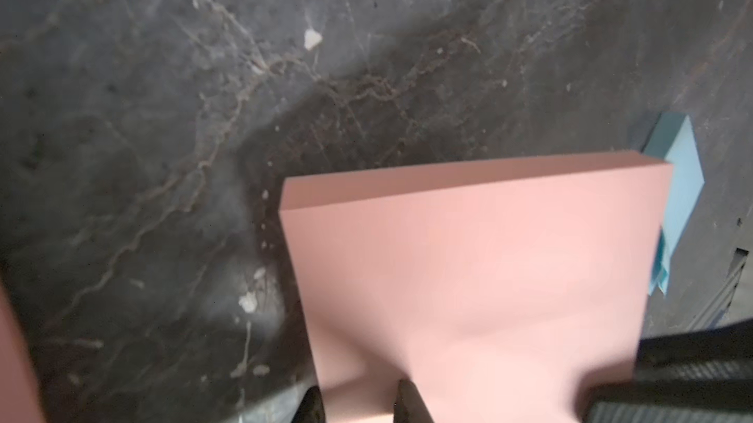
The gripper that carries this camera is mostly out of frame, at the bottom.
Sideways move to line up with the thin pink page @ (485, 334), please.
Right: 0.029 metres
